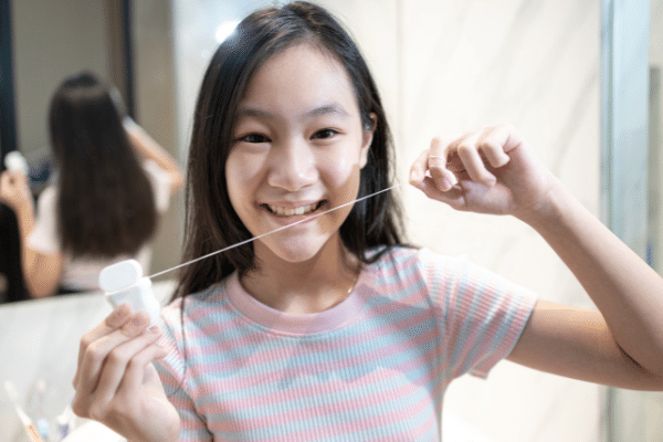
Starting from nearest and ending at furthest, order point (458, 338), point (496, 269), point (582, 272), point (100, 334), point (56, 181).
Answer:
point (100, 334) → point (582, 272) → point (458, 338) → point (496, 269) → point (56, 181)

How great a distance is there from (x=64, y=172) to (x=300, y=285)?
728 mm

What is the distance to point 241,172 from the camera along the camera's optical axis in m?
0.47

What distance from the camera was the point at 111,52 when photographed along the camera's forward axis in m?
1.03

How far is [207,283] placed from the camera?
0.58 m

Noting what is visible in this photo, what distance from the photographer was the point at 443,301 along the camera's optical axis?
54 centimetres

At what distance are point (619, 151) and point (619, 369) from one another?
261 mm

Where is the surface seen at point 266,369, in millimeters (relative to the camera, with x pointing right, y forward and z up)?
(-71, 502, -163)

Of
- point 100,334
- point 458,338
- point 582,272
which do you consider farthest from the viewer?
point 458,338

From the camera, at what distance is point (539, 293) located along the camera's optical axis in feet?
2.20

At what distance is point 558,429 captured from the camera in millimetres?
635

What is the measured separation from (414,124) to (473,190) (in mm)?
646

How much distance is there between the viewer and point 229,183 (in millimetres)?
494

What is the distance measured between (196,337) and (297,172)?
22cm

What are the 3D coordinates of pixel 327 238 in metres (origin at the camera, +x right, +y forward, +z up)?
(0.00, 0.51, -0.02)

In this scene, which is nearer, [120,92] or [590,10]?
[590,10]

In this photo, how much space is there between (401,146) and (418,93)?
0.42 ft

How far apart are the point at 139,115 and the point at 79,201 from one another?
0.24 meters

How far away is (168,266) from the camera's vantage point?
1126 mm

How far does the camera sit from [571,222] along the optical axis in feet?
1.46

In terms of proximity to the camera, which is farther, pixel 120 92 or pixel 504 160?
pixel 120 92

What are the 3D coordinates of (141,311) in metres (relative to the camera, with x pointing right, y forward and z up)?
(-0.16, 0.38, -0.07)

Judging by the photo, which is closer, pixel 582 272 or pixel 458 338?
pixel 582 272
